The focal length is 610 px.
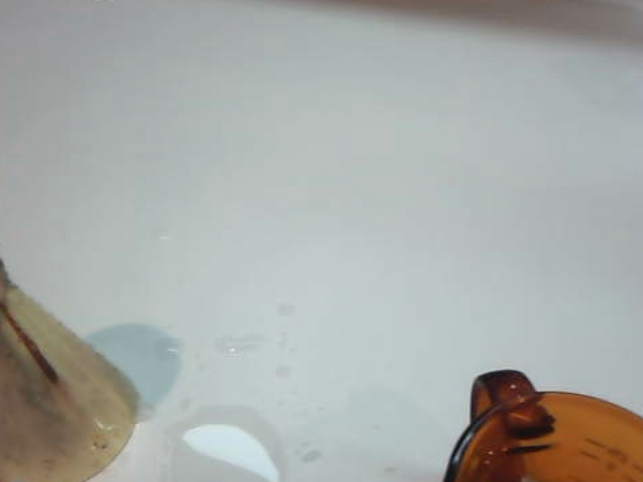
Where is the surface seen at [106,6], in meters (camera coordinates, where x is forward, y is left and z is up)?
(0.476, 0.162, 0.177)

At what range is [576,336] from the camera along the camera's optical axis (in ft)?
0.771

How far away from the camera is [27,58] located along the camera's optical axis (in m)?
0.417

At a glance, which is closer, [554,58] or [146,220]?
[146,220]

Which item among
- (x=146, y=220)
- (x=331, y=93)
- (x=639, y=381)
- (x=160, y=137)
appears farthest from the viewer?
(x=331, y=93)

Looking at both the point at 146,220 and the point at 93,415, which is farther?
the point at 146,220

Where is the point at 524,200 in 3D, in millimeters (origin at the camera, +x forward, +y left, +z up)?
(296, -99, 20)

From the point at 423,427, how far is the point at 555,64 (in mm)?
283

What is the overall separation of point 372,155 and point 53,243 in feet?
0.530

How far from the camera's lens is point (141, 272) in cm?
26.8

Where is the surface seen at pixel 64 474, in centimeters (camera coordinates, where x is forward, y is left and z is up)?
(19.3, 8.0, -7.3)

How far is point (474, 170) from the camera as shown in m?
0.316

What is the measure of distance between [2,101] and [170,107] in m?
0.102

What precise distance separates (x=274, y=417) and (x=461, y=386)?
0.222 ft

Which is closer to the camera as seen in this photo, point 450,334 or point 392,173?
point 450,334

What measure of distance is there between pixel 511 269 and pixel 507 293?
1.5 cm

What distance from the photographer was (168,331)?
24.3 centimetres

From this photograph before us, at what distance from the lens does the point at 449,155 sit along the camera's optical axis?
32.5 centimetres

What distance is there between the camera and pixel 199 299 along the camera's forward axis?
0.835 feet

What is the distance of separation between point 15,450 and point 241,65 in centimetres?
28.4

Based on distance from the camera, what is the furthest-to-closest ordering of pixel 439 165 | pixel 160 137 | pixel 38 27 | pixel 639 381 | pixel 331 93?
pixel 38 27 > pixel 331 93 > pixel 160 137 > pixel 439 165 > pixel 639 381

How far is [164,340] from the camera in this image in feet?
0.785

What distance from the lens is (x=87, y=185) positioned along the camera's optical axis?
0.314 m
